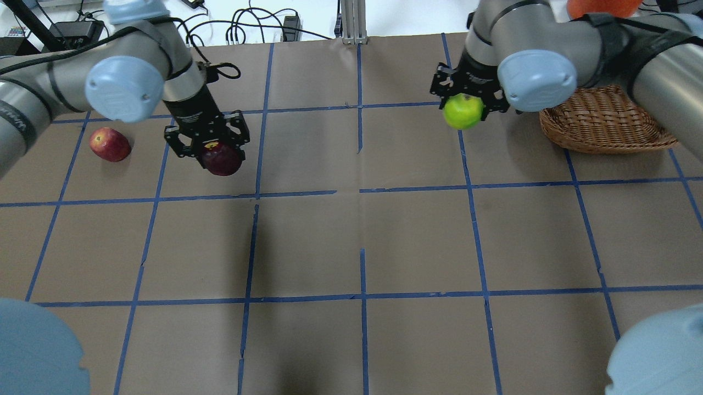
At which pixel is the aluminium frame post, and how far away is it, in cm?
(353, 12), 97.4 cm
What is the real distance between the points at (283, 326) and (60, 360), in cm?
53.8
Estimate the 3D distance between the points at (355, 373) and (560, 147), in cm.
67.9
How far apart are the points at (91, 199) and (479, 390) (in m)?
0.943
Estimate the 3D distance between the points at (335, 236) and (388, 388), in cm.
31.7
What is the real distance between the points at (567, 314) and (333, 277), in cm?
46.6
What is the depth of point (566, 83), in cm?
41.8
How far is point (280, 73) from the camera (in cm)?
104.4
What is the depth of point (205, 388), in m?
0.733
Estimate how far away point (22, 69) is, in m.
0.452
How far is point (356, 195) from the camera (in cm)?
87.7
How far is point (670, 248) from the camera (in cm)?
79.7
